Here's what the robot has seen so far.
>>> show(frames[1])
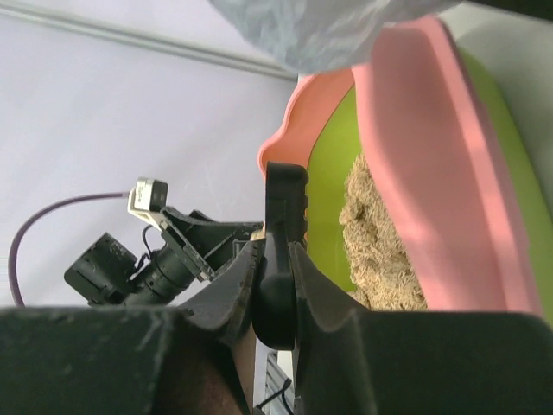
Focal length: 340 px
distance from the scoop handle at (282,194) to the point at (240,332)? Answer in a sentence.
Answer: The 3D distance between the scoop handle at (282,194) and the point at (240,332) comes to 5.5 inches.
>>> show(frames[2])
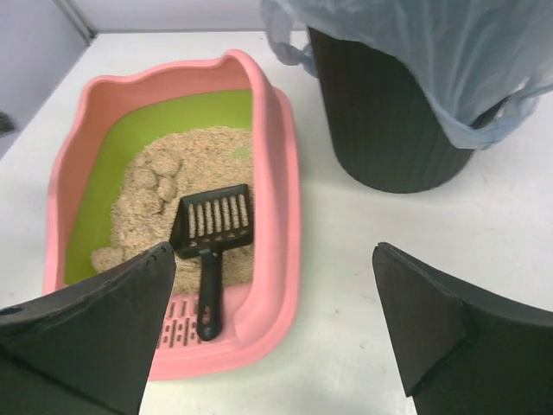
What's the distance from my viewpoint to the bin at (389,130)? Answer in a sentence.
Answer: The bin at (389,130) has a depth from the camera of 12.7 inches.
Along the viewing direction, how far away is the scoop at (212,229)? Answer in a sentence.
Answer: The scoop at (212,229) has a depth from the camera of 16.9 inches.
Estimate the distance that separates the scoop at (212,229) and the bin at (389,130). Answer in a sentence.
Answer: The distance separating the scoop at (212,229) and the bin at (389,130) is roughly 9.5 inches.
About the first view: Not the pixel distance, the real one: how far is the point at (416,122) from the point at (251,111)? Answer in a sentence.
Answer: The point at (416,122) and the point at (251,111) are 27.6 inches apart.
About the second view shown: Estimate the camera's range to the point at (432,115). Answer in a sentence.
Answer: The z-distance from the camera to the point at (432,115) is 11.4 inches.
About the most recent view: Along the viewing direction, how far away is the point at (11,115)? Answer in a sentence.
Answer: The z-distance from the camera to the point at (11,115) is 27.6 inches.
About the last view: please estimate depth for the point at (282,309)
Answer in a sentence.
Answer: The camera sees the point at (282,309) at a depth of 11.4 inches.
